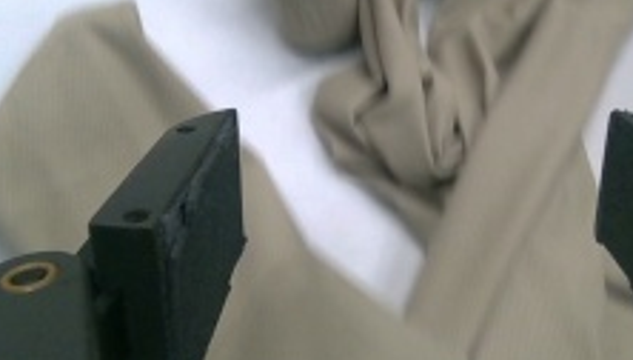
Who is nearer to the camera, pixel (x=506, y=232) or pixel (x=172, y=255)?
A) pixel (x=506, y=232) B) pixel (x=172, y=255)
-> B
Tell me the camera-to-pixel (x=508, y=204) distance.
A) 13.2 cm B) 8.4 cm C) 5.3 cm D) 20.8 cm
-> D
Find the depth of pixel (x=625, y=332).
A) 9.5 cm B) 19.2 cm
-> B
